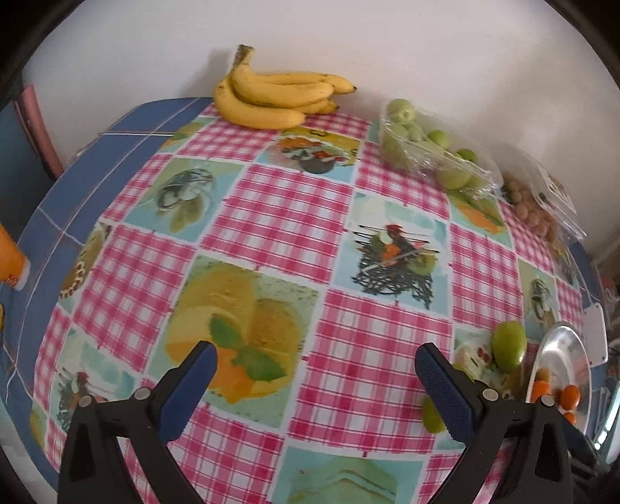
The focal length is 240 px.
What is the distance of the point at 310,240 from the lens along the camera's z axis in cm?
21.7

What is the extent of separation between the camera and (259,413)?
148 mm

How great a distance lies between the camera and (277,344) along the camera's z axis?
173 mm

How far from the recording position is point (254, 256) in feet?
0.668

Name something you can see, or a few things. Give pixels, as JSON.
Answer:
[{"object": "orange cup", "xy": [9, 259]}, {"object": "bowl", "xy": [581, 372]}]

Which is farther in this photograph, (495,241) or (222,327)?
(495,241)

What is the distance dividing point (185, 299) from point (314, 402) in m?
0.132

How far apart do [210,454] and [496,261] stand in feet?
1.169

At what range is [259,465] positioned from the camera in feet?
0.419

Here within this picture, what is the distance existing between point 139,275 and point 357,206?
23.1 cm

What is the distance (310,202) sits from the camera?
0.778 ft

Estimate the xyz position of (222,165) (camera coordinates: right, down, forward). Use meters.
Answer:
(-0.111, -0.131, 0.253)

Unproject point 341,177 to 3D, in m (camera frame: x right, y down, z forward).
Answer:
(0.032, -0.111, 0.259)

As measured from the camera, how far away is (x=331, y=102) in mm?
315

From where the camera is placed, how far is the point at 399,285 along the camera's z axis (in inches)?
8.11

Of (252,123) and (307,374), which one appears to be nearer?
(307,374)

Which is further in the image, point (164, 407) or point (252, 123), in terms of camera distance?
point (252, 123)

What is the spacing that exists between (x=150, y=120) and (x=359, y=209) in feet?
1.486
